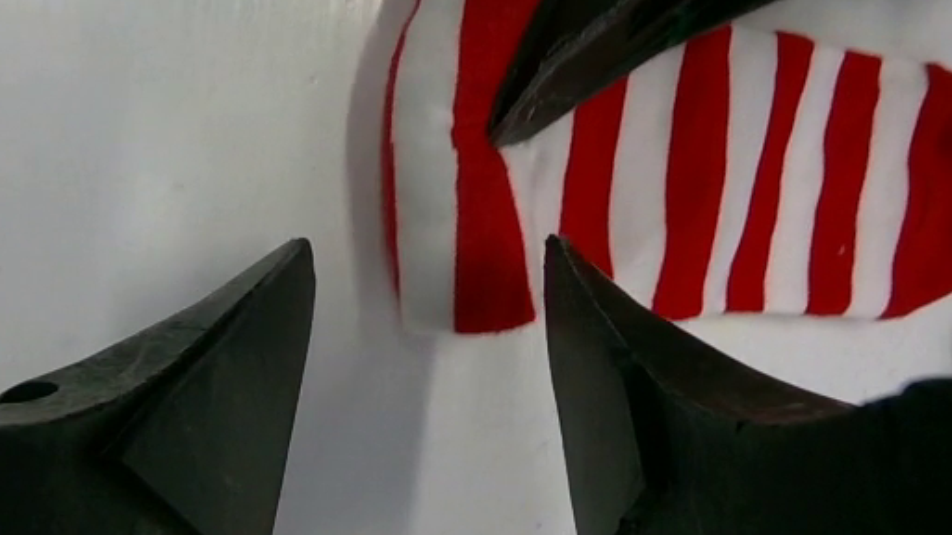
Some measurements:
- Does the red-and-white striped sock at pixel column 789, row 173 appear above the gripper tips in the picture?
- Yes
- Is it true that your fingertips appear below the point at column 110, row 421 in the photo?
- No
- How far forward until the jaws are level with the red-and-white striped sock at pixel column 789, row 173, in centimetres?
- 5.7 centimetres
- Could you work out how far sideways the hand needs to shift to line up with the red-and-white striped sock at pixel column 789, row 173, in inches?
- Right 4.2 inches
